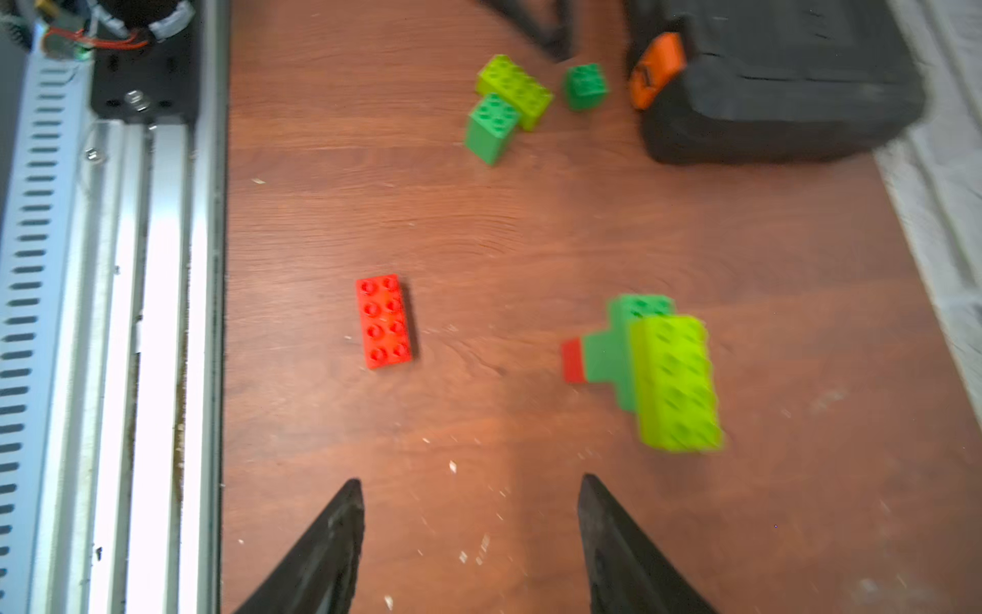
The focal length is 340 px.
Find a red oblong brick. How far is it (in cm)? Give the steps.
Pixel: (383, 319)
Edge pixels: (376, 277), (390, 365)
Apparent size = √((390 - 376)² + (365 - 277)²) = 89 px
Physical size ≈ 6.2 cm
Depth = focal length × physical size / apparent size = 340 × 6.2 / 89 = 23.7 cm
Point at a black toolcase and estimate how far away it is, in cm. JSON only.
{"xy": [770, 79], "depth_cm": 29.5}
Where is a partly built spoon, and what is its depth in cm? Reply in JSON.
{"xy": [653, 367], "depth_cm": 18.1}
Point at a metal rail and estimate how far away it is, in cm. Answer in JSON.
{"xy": [106, 319], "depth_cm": 23.8}
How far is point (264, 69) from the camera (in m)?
0.297
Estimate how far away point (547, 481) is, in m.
0.268
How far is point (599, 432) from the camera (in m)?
0.283
